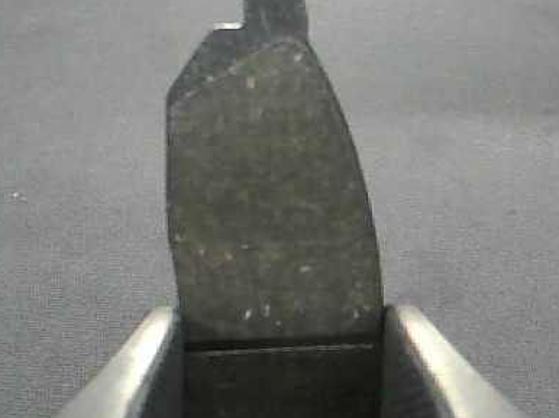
Depth of the surface at (239, 62) from the viewer?
=> Roughly 4.7 inches
Compute the depth of the surface at (341, 75) in camera coordinates.
=> Roughly 27.1 inches
Does the surface at (106, 342) sit beyond the 9 inches mark from the camera? Return a boolean.
=> True
I want to know how far the surface at (368, 359) is from the surface at (239, 62).
=> Roughly 2.2 inches
What's the distance from my viewpoint to the surface at (100, 88)?
=> Roughly 26.8 inches
How far does the surface at (106, 342) sit from the surface at (341, 75)?
=> Roughly 14.4 inches
Where along the depth axis is the surface at (374, 334), counting from the camera?
=> Roughly 4.8 inches
How far into the scene is the surface at (362, 330), counting from the camera?
=> Roughly 4.8 inches
